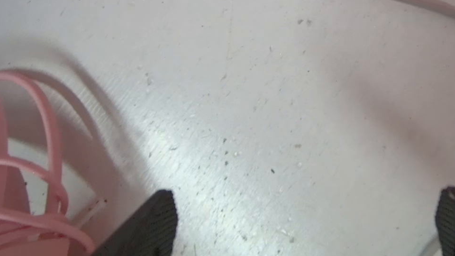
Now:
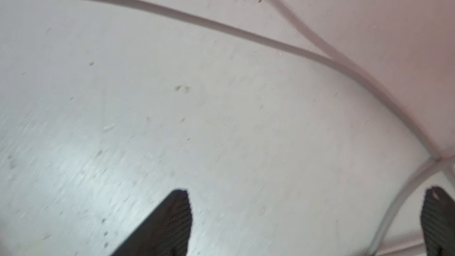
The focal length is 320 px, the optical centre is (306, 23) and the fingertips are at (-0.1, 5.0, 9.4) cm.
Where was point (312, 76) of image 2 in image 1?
[438, 19]
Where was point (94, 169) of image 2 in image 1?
[218, 92]
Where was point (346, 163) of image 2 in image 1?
out of view
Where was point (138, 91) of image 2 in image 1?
[261, 23]
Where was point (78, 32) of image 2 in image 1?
out of view
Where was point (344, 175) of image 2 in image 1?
out of view
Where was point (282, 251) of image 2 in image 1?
[402, 194]
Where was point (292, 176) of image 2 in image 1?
[416, 117]
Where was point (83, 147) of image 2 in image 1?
[210, 71]
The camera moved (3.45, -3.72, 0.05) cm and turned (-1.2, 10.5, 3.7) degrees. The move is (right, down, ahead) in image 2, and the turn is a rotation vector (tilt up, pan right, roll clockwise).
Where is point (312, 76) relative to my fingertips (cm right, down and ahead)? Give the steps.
Same point in image 1: (438, 19)
Lens distortion: small
Without the rotation = (438, 19) rotated by (1.2, -10.5, -3.7) degrees = (373, 6)
Parallax in y = 6 - 76 = -70 px
Pixels from centre = 6 - 23 = -17 px
Depth = (focal length × move down - pixels from centre × move ahead) / parallax = (320 × (-3.72) - (-17) × 0.05) / (-70) = (-1190.4 - (-0.85)) / (-70) = -1189.55 / (-70) = 17.0 cm
Right of the camera = (x - centre x) × depth / focal length = (312 - 306) × 17.0 / 320 = 0.3 cm
Down from the camera = (y - centre y) × depth / focal length = (76 - 23) × 17.0 / 320 = 2.8 cm
Offset = (right, down, depth) - fingertips = (0.3, 2.8, 17.0) - (-0.1, 5.0, 9.4) = (0.4, -2.2, 7.6) cm
Between the fingers? no
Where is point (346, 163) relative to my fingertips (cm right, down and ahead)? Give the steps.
Same point in image 1: out of view, so can't triangulate
Estimated depth ≈ 16.6 cm
Right of the camera ≈ 2.1 cm
Down from the camera ≈ 6.8 cm
Offset = (right, down, depth) - fingertips = (2.1, 6.8, 16.6) - (-0.1, 5.0, 9.4) = (2.2, 1.8, 7.2) cm
Between the fingers? no
